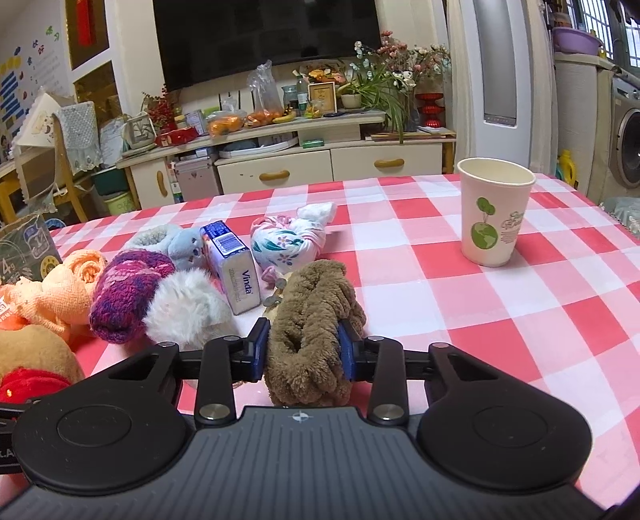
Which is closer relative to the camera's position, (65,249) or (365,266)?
(365,266)

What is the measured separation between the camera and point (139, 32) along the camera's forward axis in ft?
3.921

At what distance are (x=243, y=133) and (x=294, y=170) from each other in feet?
0.943

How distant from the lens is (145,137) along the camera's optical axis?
1.396 meters

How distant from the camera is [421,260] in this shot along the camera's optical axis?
24.3 centimetres

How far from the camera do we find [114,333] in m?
0.157

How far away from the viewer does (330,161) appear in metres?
1.283

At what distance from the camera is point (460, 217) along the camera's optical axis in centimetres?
29.8

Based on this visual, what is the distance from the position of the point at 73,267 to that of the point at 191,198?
1275mm

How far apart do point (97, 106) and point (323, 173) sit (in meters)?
1.636

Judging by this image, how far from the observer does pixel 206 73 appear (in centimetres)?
131.8

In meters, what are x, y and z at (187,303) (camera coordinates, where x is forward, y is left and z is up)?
(0.165, 0.069, -0.031)

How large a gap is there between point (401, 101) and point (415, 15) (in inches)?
22.35

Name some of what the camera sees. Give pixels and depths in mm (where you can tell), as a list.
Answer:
- brown fuzzy band [316,304]
- table [520,320]: 163 mm
- tissue pack [232,260]: 200 mm

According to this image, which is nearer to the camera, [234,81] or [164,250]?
[164,250]

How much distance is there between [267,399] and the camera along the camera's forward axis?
0.153 meters

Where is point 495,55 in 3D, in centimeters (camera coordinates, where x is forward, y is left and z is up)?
(85.2, -81.9, 83.5)

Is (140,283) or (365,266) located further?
(365,266)
